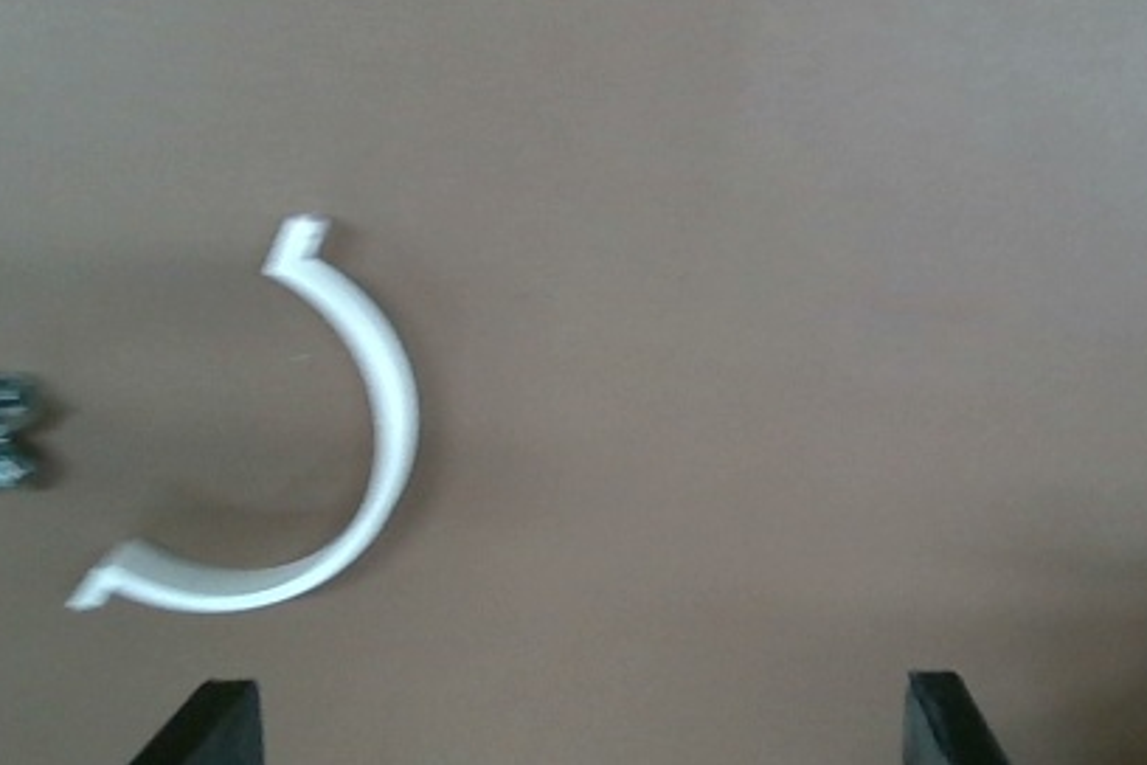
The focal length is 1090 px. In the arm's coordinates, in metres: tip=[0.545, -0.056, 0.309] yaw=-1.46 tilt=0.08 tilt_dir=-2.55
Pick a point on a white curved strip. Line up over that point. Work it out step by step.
White curved strip: pixel (147, 572)
Spot straight below the gripper: (609, 320)
Gap right in the picture ≈ -0.202 m
Gap up in the picture ≈ -0.103 m
Picture right, in the arm's axes = (cos(yaw), sin(yaw)) = (cos(-1.46), sin(-1.46)) = (0.111, -0.994)
Picture up, in the arm's axes = (-sin(yaw), cos(yaw)) = (0.994, 0.111)
Move = gap right × picture right + gap up × picture up = -0.202 × (0.111, -0.994) + (-0.103) × (0.994, 0.111) = (-0.125, 0.189) m
Goal = tip + move = (0.545, -0.056) + (-0.125, 0.189) = (0.420, 0.133) m
Distance to move = √((-0.125)² + 0.189²) = 0.227 m
Lined up already (within 0.02 m)? 0.227 ≥ 0.02, so no
